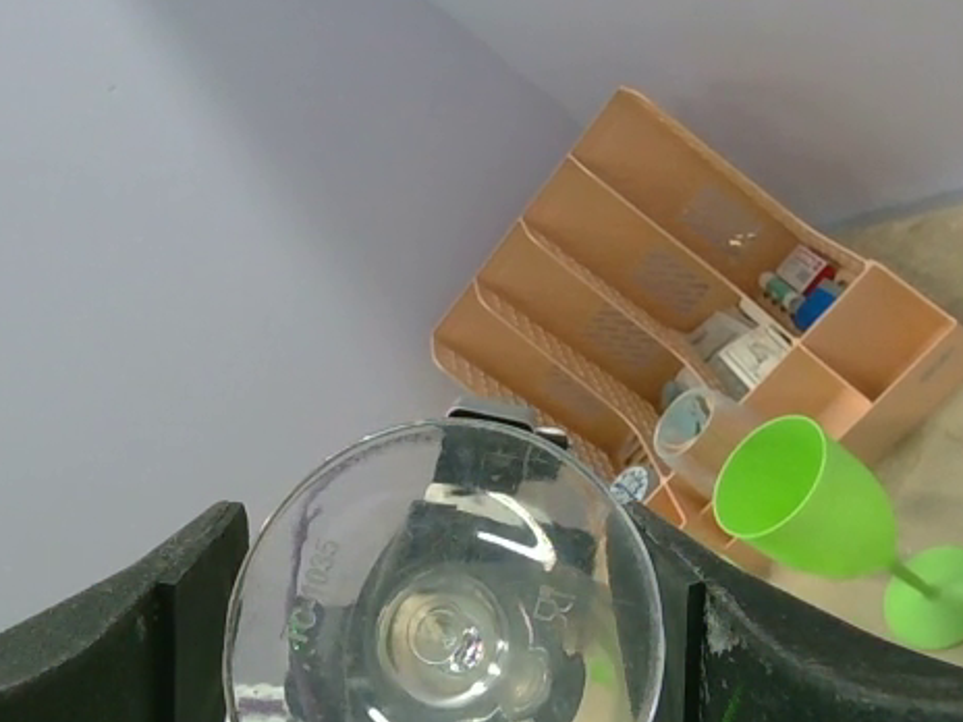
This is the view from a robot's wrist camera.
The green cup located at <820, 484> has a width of 7.3 centimetres.
